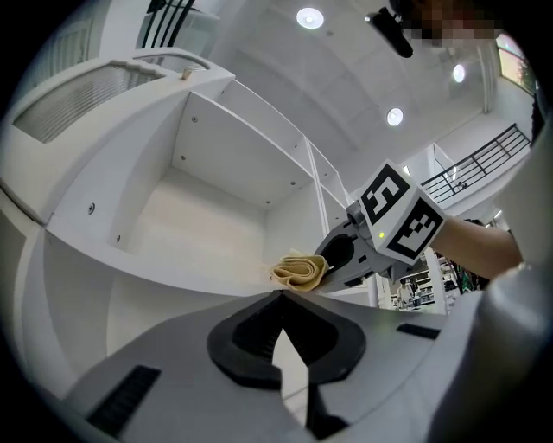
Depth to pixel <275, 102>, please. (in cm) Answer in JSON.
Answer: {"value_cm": 254.5}
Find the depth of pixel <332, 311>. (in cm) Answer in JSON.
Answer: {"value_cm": 6.8}
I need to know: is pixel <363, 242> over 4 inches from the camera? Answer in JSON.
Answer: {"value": true}
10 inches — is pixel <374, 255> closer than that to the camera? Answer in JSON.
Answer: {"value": true}
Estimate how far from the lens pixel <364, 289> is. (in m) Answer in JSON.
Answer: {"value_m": 0.362}
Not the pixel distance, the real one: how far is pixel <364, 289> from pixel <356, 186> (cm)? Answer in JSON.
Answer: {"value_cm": 436.6}
